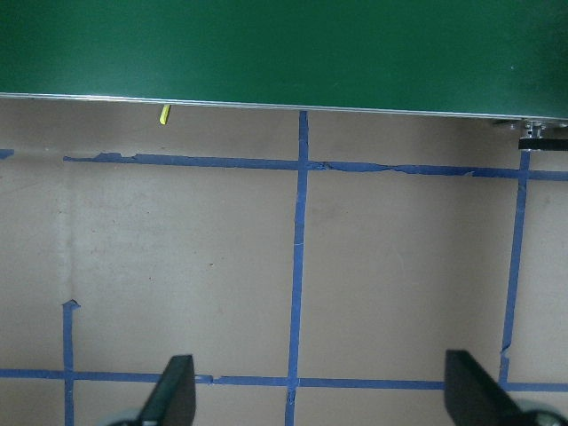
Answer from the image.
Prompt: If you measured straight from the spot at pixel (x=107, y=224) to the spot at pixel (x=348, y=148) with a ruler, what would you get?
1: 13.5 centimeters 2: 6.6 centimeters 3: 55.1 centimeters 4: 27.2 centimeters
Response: 4

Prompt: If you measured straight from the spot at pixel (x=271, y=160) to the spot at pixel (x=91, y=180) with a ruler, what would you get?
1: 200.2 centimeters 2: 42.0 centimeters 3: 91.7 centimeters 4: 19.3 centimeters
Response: 4

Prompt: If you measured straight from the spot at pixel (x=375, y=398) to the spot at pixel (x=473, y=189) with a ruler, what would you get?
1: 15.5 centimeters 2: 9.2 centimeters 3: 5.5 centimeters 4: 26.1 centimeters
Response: 4

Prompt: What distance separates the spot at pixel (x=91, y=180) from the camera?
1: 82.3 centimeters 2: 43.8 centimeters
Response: 2

